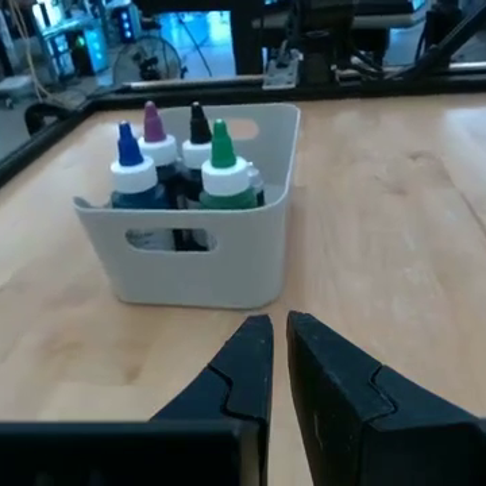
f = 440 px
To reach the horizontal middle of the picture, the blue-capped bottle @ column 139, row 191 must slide right.
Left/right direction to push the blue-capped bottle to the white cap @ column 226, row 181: right.
